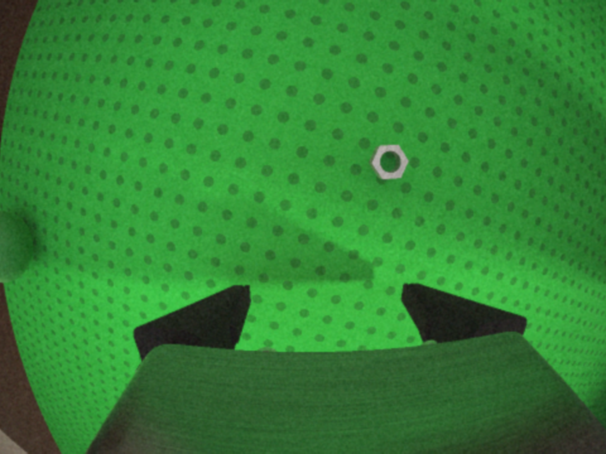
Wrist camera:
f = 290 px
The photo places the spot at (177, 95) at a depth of 10.7 cm.
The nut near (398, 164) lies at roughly 10.9 cm from the camera.
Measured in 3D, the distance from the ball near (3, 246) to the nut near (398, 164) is 19.9 cm.
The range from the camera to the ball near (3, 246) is 9.4 cm.
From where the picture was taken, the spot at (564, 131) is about 10.4 cm away.
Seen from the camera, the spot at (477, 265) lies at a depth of 12.2 cm.
